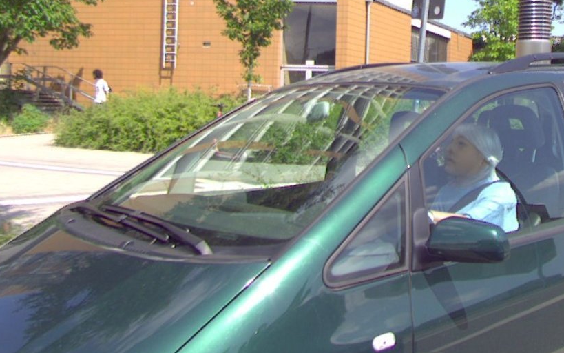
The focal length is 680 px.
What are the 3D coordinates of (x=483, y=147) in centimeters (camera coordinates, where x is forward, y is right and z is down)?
(285, 86, -12)

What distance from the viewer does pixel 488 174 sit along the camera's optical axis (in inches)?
170

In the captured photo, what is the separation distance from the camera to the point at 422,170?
3.58m

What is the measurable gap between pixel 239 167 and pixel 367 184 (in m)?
0.89

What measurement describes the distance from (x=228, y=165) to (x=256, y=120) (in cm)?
26

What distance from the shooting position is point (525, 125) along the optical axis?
112 inches

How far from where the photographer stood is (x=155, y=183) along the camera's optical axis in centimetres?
323

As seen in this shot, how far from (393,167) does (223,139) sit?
3.34ft

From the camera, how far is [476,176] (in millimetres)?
4481

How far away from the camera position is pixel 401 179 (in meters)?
3.79

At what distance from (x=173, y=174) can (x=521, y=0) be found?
16534 millimetres

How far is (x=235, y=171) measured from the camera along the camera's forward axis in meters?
3.49

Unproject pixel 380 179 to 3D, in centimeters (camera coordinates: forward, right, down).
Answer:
(387, 56, 2)

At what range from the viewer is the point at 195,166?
329cm

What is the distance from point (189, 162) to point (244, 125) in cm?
30

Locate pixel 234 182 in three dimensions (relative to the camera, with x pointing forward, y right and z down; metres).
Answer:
(3.41, -0.23, 0.02)

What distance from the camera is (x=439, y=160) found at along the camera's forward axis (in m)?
3.50
